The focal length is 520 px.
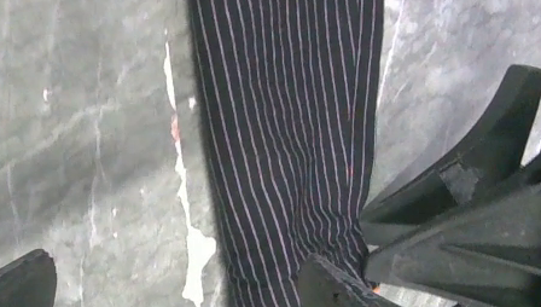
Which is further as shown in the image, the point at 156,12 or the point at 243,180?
the point at 243,180

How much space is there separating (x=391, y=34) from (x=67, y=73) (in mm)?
176

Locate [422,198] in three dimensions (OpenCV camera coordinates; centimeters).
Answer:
(7.6, 2.4, 27.9)

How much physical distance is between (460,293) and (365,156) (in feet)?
0.262

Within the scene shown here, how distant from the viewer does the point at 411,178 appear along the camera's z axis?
0.324 meters

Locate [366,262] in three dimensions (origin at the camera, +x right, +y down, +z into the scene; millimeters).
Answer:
(43, 51, 245)

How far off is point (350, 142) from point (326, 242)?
51 millimetres

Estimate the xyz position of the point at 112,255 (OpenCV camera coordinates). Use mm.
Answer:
(-61, 39, 193)

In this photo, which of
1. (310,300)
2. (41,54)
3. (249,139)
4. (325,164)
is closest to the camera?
(310,300)

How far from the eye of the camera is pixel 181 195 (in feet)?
0.691

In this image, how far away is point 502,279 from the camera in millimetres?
243

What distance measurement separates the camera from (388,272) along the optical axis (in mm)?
241

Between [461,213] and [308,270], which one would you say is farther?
[461,213]

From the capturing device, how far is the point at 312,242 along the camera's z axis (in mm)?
255

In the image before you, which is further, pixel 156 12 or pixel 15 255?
pixel 156 12

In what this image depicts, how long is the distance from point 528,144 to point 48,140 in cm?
23.4

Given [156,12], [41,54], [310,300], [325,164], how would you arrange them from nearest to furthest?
[310,300] → [41,54] → [156,12] → [325,164]

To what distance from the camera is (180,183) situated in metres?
0.210

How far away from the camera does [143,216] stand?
0.655ft

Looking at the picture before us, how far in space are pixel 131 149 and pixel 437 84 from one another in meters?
0.202

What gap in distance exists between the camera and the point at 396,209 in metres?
0.280

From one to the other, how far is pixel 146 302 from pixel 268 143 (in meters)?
0.085

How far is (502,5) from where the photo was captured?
1.166 feet
